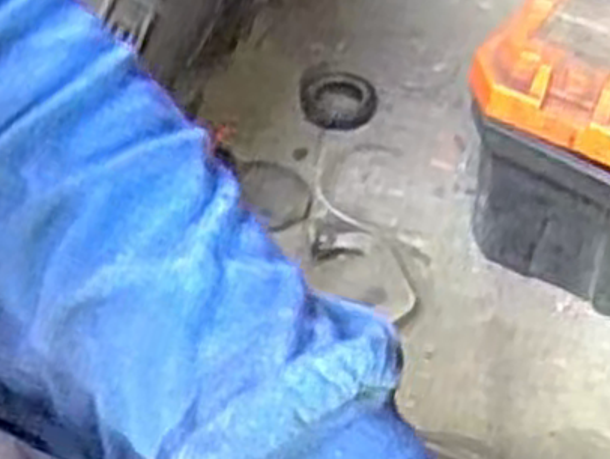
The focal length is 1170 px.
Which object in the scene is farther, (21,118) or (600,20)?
(600,20)

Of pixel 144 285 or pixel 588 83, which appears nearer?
pixel 144 285

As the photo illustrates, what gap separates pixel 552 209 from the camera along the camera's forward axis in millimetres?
841

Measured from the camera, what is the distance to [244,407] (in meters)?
0.271

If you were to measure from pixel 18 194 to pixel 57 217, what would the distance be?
0.45 inches

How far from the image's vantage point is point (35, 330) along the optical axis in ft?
0.984

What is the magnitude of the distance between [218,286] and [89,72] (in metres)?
0.067

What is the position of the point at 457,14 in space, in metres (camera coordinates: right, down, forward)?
(0.154, -0.216, 1.188)

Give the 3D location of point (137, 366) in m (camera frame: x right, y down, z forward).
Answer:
(-0.041, 0.034, 0.290)

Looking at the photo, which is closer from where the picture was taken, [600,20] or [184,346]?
[184,346]

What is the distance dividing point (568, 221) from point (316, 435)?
1.972 ft

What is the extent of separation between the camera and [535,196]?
0.841 m

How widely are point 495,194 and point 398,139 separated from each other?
19.0 centimetres

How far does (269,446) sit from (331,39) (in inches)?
38.37

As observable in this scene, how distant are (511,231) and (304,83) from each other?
0.276 meters

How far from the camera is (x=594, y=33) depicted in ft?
2.743

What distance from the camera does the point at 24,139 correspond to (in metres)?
0.296

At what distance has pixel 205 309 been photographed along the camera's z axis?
0.288 metres

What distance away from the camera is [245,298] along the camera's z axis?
29.5cm

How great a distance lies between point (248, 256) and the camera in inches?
12.08

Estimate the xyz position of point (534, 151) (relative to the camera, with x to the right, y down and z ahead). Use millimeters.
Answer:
(160, -54, 808)
